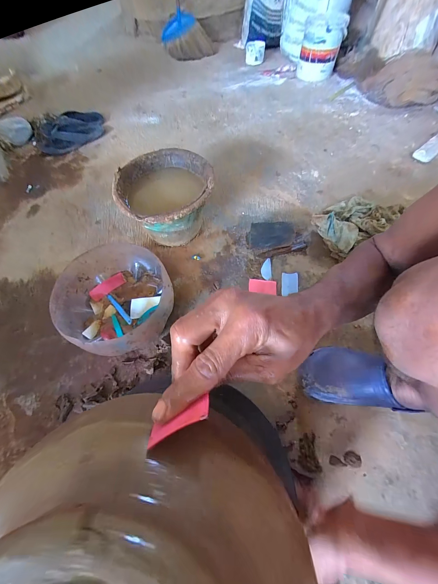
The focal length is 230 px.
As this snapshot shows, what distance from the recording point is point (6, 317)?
56.8cm

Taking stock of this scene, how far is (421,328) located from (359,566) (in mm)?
310

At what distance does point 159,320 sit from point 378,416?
0.473 metres

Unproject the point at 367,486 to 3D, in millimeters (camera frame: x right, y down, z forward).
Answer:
(261, 342, 421)

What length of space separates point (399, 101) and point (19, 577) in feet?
4.650

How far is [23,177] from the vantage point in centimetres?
84.5

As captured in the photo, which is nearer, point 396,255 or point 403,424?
point 396,255

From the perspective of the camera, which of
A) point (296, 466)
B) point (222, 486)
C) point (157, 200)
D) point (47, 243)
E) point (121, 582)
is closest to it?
point (121, 582)

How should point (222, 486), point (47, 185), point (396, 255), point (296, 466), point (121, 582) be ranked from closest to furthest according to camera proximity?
1. point (121, 582)
2. point (222, 486)
3. point (396, 255)
4. point (296, 466)
5. point (47, 185)

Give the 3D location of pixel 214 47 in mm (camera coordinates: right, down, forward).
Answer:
(-33, -1683, 1560)

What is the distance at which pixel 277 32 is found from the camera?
1.202 metres

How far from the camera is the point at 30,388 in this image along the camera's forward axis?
49.5 cm

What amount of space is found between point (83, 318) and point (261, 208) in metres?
0.603

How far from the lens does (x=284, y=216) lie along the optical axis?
724mm

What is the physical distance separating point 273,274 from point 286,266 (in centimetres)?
4.6

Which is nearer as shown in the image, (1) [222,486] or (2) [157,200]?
(1) [222,486]

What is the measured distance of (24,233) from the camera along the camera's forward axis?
738 millimetres

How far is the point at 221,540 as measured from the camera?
12.1 cm

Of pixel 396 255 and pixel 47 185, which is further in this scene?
pixel 47 185

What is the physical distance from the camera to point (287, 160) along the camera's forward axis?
825mm

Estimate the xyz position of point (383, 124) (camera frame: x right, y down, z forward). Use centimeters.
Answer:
(63.4, -65.1, 91.0)

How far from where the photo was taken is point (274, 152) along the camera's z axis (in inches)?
33.62

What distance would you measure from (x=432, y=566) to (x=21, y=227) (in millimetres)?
1133
